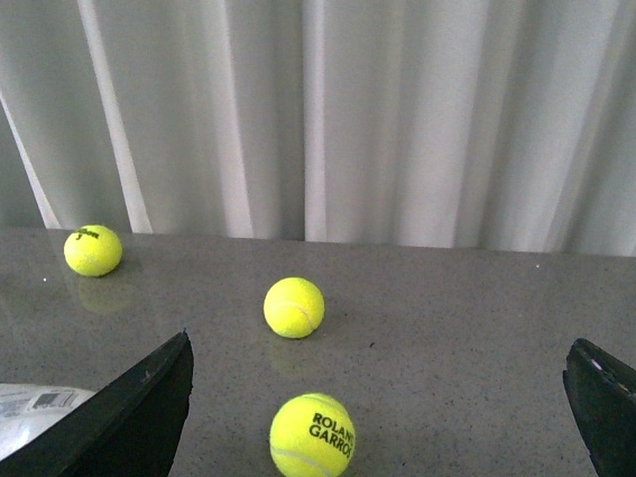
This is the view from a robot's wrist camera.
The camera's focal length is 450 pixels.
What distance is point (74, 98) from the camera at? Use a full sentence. The depth of point (74, 98) is 25.9 inches.
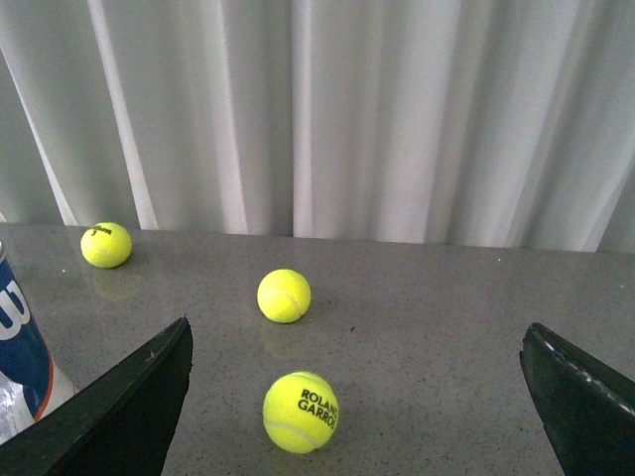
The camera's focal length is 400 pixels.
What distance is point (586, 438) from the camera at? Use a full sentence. The depth of point (586, 438) is 3.1 inches.
